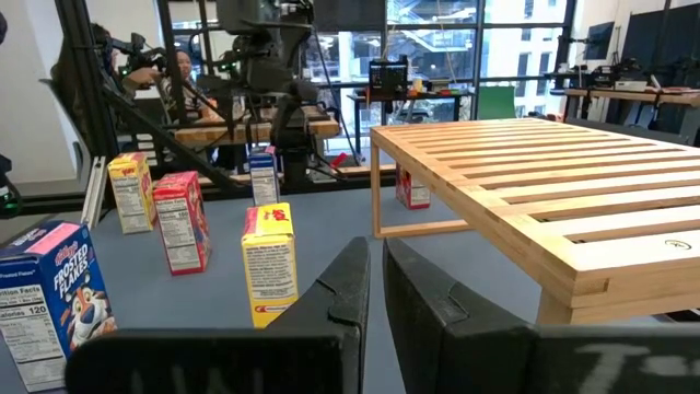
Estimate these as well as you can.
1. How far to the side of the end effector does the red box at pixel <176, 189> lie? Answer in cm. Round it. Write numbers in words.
twenty-two centimetres to the left
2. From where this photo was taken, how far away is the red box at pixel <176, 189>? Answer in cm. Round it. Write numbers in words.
forty-three centimetres
